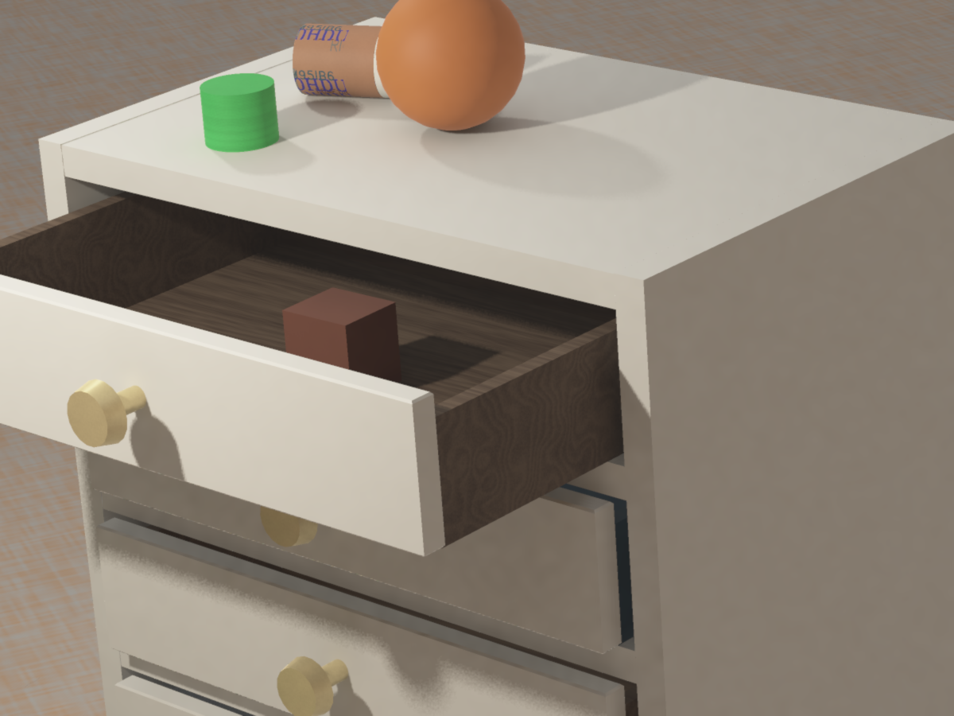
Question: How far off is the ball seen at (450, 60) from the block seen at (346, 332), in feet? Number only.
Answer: 0.5

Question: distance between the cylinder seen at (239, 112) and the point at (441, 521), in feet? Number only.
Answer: 0.9

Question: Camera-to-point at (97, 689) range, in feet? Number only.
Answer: 6.7

